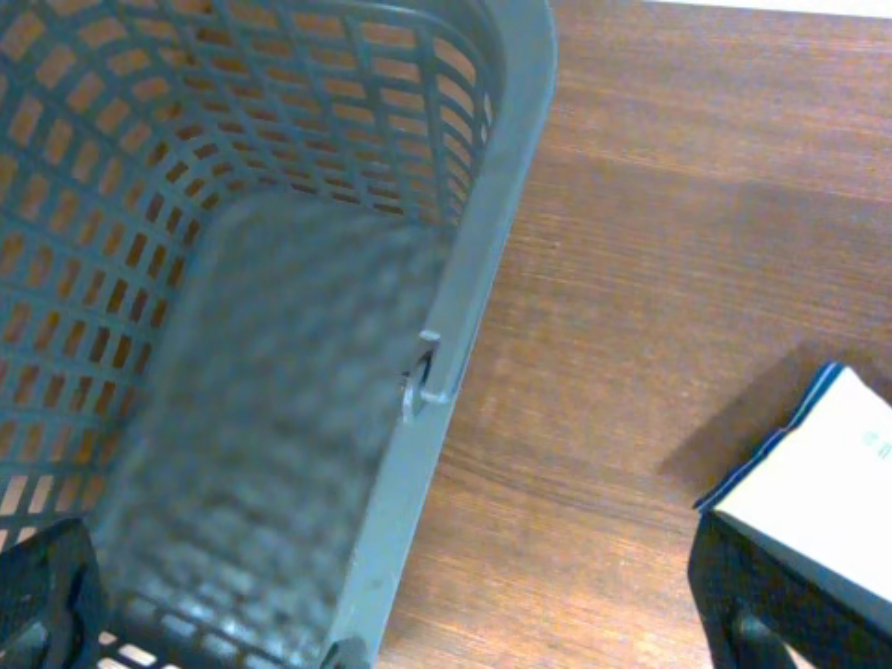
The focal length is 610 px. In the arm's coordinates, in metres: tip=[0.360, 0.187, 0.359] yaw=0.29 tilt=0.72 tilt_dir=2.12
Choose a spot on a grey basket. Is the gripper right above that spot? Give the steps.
Grey basket: pixel (149, 259)
Where the gripper would land: (499, 494)
Gap right in the picture ≈ -0.255 m
Gap up in the picture ≈ 0.171 m
Picture right, in the arm's axes = (cos(yaw), sin(yaw)) = (cos(0.29), sin(0.29)) = (0.958, 0.286)
Picture up, in the arm's axes = (-sin(yaw), cos(yaw)) = (-0.286, 0.958)
Move = gap right × picture right + gap up × picture up = -0.255 × (0.958, 0.286) + 0.171 × (-0.286, 0.958) = (-0.293, 0.091) m
Goal = tip + move = (0.360, 0.187) + (-0.293, 0.091) = (0.067, 0.278) m
Distance to move = √((-0.293)² + 0.091²) = 0.307 m
Lined up (within 0.02 m)? 0.307 ≥ 0.02, so no
